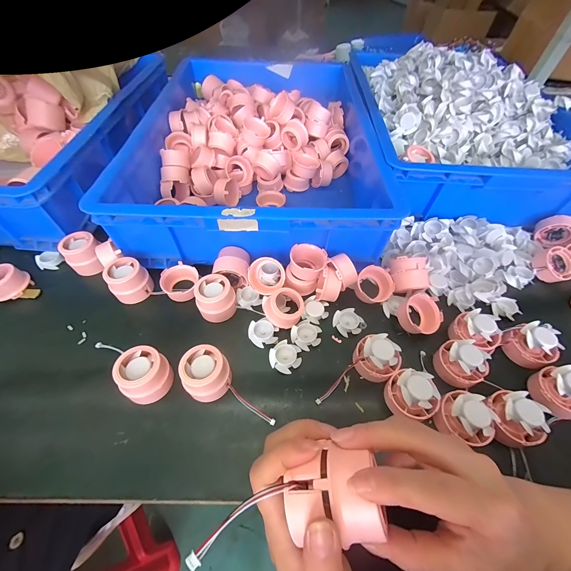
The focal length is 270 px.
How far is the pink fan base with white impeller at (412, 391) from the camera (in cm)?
30.3
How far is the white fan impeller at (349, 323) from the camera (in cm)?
37.3
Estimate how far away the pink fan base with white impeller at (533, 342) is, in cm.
34.5
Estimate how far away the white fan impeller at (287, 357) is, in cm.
34.3
